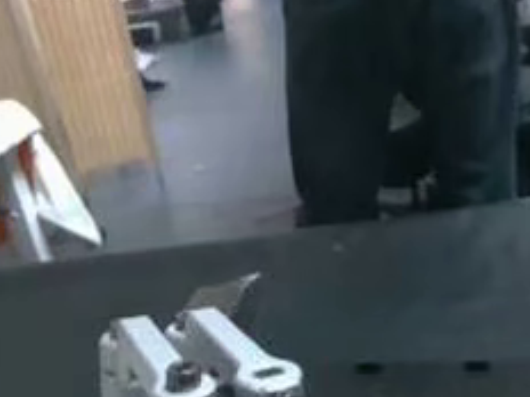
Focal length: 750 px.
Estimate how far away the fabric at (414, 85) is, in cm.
119.5
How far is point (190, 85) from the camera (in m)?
4.107
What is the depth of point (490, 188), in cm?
126.3
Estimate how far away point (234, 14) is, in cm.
555.6
